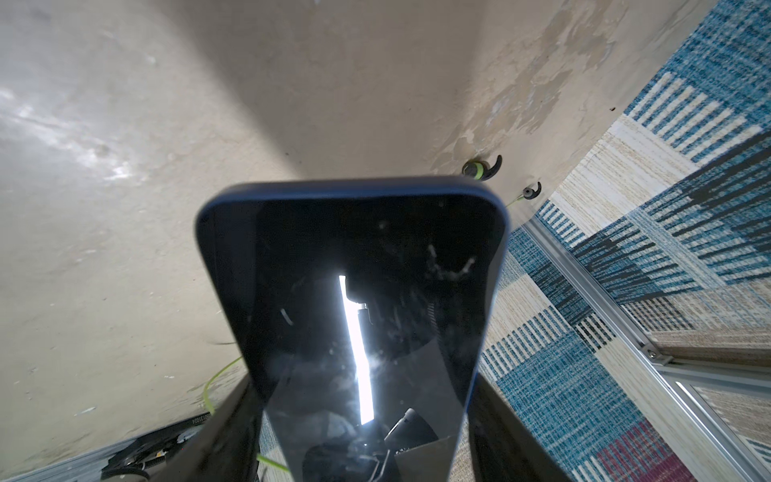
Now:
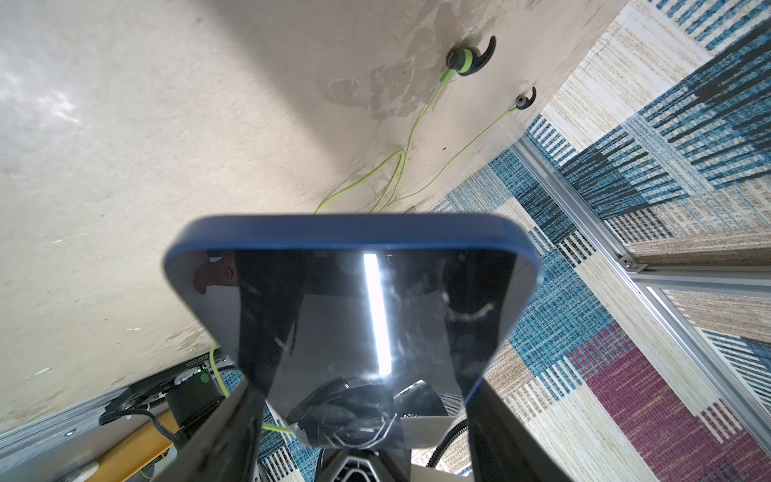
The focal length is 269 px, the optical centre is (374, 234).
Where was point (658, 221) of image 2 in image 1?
[676, 312]
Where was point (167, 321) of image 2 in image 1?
[195, 372]
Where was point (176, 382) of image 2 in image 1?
[179, 440]
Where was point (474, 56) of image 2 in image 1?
[484, 169]
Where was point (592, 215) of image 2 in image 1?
[608, 298]
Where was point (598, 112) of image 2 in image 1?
[602, 203]
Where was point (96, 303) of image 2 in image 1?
[155, 349]
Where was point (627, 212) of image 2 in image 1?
[643, 299]
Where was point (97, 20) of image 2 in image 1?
[243, 167]
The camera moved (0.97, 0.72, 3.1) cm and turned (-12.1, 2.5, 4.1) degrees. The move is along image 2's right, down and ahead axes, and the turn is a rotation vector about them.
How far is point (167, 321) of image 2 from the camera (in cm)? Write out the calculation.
Match in image 1: (195, 372)
Lens distortion: small, but non-square pixels can throw off triangulation
Estimated depth ≈ 23.6 cm
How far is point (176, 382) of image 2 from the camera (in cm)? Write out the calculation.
Match in image 1: (179, 440)
Lens distortion: small, but non-square pixels can throw off triangulation
Estimated depth ≈ 39.4 cm
